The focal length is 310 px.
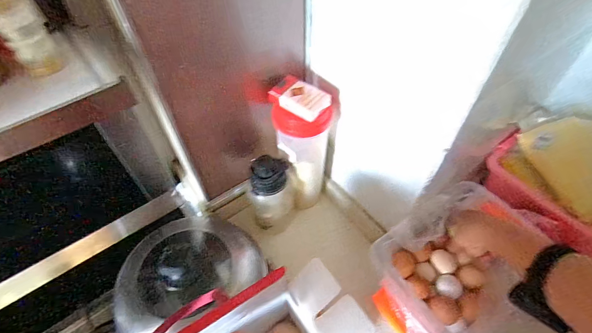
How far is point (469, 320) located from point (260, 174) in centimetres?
42.6

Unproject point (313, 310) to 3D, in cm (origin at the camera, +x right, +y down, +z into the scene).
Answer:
(2.3, 18.4, 39.7)

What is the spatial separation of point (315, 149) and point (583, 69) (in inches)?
21.67

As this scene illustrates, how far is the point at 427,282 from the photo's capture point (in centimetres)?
53.9

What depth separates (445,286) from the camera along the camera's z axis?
0.528 metres

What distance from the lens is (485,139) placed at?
26.28 inches

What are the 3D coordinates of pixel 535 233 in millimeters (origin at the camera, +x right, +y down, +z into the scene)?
(395, 110, 507)

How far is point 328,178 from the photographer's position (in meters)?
0.700

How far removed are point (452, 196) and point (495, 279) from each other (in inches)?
5.92

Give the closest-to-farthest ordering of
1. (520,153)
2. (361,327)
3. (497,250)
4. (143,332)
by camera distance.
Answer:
(361,327) < (143,332) < (497,250) < (520,153)

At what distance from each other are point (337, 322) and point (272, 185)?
270 mm

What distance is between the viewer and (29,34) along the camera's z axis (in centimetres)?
30.0

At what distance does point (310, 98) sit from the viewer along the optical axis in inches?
18.89

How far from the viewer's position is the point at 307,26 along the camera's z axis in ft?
1.602

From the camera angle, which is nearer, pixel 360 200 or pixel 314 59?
pixel 314 59

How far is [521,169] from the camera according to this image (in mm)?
607

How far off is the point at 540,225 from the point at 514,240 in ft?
0.155

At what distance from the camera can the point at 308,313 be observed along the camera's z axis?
404 millimetres

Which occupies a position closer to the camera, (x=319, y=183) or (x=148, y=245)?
(x=148, y=245)

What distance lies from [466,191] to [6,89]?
0.670 metres

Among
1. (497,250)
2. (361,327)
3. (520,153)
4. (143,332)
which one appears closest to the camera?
(361,327)

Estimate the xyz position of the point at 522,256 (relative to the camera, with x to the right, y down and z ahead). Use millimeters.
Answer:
(371, 148, 505)

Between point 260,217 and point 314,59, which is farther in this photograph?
point 260,217
